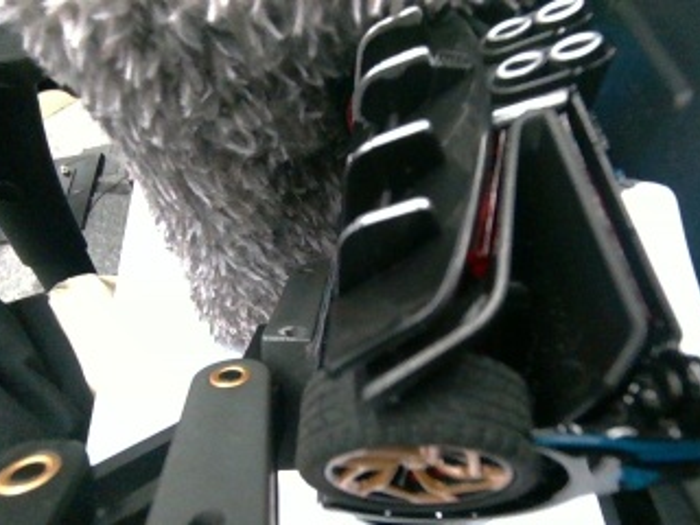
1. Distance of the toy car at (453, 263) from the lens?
~60 mm
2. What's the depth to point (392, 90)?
~77 mm
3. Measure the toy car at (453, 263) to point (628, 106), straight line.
~37 mm
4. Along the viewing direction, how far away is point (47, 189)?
~441 mm
